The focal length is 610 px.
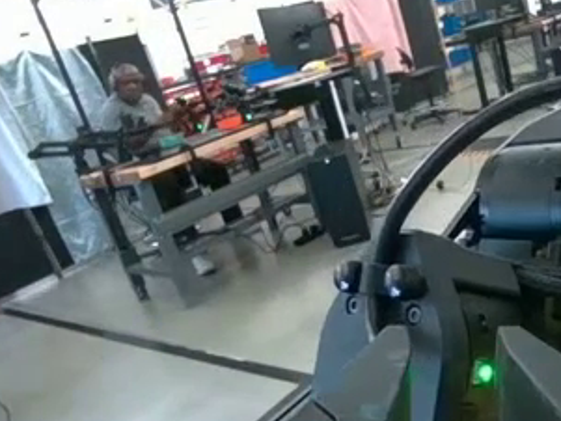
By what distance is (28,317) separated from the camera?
15.590ft

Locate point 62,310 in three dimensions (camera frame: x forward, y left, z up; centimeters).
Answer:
(465.2, 151.8, -72.3)

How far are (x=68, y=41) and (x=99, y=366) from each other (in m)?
2.547

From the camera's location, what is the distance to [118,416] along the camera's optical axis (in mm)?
2740

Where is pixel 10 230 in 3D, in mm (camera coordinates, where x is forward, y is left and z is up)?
(5373, 2123, -174)

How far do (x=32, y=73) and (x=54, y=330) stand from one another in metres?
2.207

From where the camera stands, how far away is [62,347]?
3889 millimetres

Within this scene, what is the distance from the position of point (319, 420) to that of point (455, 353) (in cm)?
10.8

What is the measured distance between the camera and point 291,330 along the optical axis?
297.7 centimetres

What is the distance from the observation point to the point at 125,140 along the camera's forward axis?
12.289 ft

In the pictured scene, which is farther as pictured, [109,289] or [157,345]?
[109,289]

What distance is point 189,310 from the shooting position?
12.312 feet

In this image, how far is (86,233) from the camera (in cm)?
566.8

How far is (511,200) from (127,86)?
3874 mm

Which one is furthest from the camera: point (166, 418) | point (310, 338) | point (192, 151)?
point (192, 151)

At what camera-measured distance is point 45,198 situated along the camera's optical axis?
211.74 inches

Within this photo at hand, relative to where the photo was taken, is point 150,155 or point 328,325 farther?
point 150,155

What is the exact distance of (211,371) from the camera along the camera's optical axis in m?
2.850

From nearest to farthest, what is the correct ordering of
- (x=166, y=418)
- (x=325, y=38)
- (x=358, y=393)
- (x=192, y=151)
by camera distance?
(x=358, y=393), (x=166, y=418), (x=192, y=151), (x=325, y=38)

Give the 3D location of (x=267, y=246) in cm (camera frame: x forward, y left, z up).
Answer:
(447.5, 7.6, -26.7)

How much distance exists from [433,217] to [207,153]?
1.432 m

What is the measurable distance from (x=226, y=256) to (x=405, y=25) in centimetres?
215.6

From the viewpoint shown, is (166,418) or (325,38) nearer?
(166,418)
